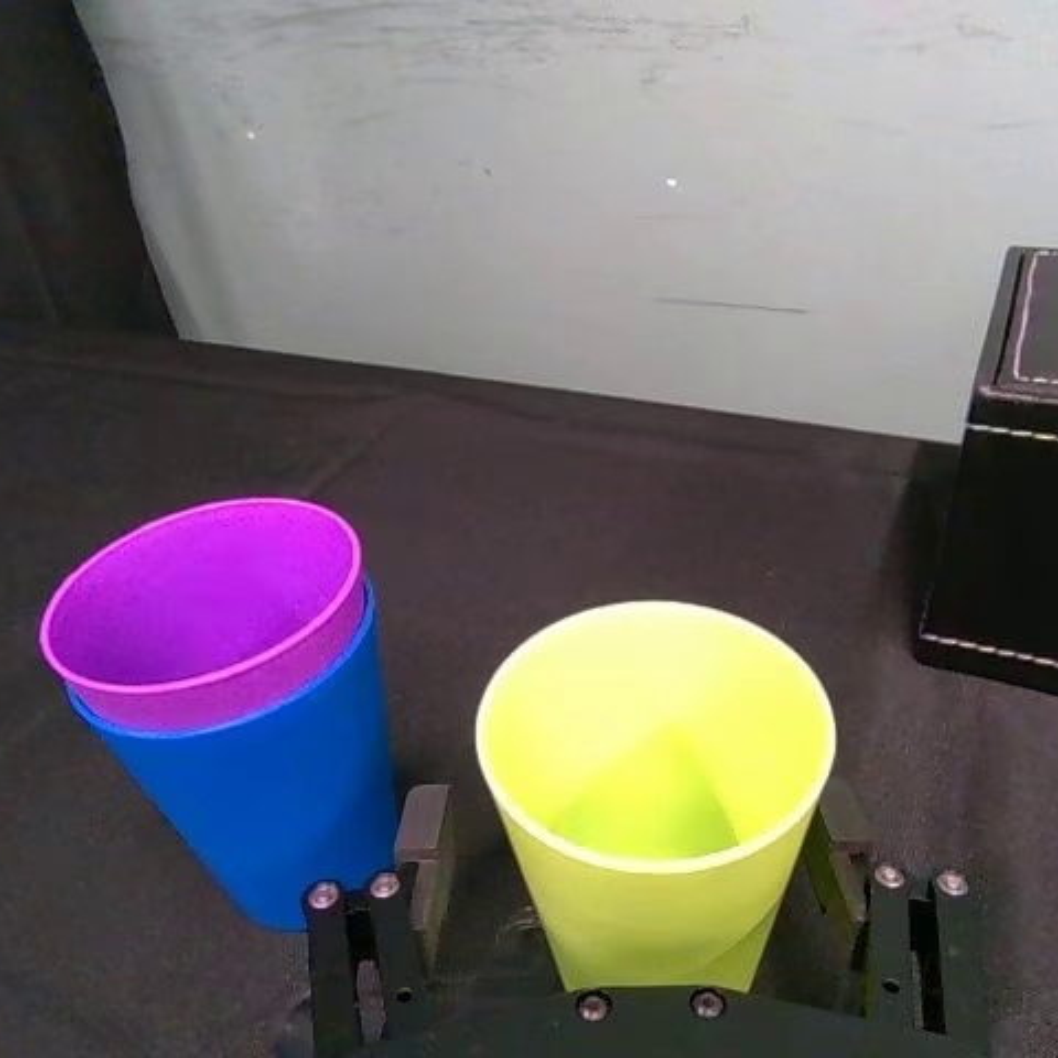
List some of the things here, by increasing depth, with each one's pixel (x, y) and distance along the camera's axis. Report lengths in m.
1. blue cup: [276, 801]; 0.179 m
2. purple cup: [223, 611]; 0.214 m

